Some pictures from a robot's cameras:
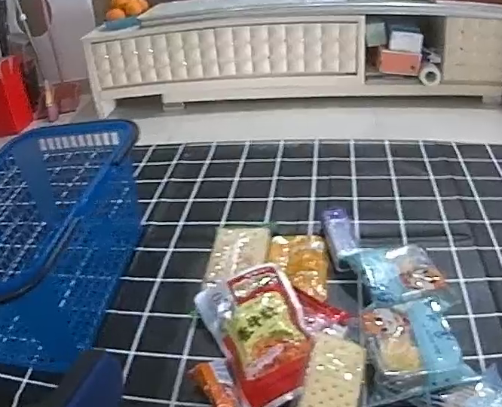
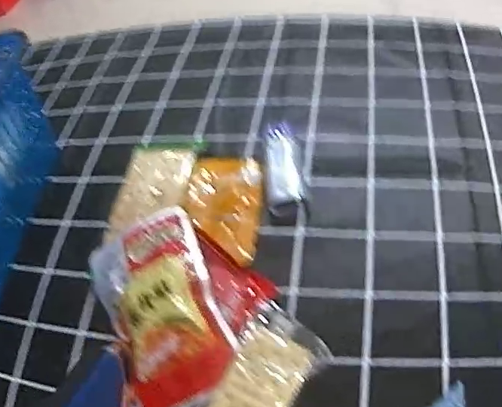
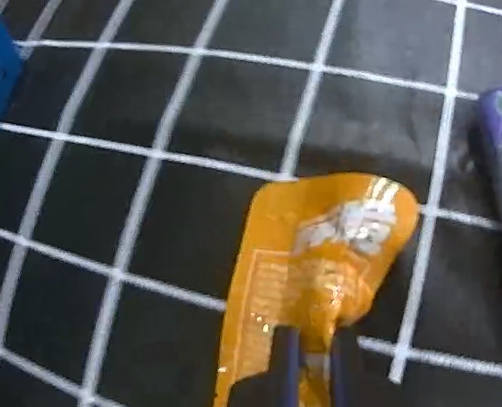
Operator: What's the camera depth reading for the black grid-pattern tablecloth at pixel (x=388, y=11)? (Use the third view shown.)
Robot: In camera coordinates, the black grid-pattern tablecloth at pixel (x=388, y=11) has a depth of 6.8in.
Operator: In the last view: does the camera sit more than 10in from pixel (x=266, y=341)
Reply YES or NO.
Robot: NO.
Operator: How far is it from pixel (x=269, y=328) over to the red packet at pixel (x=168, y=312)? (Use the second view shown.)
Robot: The vector from pixel (x=269, y=328) to the red packet at pixel (x=168, y=312) has a length of 2.6in.
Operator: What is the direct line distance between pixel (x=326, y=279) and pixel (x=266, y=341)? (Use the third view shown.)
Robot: Measured point to point, pixel (x=326, y=279) and pixel (x=266, y=341) are 1.1in apart.
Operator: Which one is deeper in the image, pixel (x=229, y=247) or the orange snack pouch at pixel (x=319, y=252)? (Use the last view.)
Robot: Of the orange snack pouch at pixel (x=319, y=252) and pixel (x=229, y=247), the one with the larger depth is pixel (x=229, y=247).
